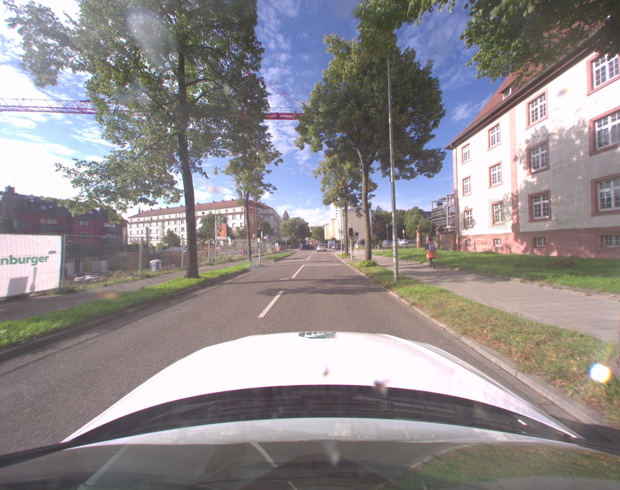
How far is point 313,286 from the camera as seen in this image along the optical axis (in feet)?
28.9

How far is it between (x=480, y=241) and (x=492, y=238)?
154 centimetres

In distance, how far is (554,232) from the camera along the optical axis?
49.1ft

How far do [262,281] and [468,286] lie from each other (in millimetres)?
7918

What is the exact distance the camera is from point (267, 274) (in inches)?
536

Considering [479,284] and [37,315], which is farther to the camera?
[479,284]

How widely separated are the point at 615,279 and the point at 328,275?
942cm

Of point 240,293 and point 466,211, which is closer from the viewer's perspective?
point 240,293

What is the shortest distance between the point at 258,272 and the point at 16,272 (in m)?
9.73

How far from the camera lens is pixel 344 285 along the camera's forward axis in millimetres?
8958

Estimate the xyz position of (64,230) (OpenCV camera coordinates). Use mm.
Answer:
(-54175, -2916, 50302)

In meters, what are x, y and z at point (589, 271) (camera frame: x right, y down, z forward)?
(8.93, 0.90, 7.52)

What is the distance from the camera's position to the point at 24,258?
6.81m

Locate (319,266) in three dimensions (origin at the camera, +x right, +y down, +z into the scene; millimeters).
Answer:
(386, 1681, 16986)

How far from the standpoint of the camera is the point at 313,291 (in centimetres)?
782

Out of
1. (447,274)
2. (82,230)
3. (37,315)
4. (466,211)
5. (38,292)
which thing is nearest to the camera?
(37,315)

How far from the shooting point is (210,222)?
187 feet

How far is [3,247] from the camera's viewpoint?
20.8 feet

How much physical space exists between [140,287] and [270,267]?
32.8 feet

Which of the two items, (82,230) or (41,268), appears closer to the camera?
(41,268)

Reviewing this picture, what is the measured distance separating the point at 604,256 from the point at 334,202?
65.3 ft

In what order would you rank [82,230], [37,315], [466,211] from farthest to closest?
[82,230], [466,211], [37,315]

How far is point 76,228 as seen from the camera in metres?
52.8
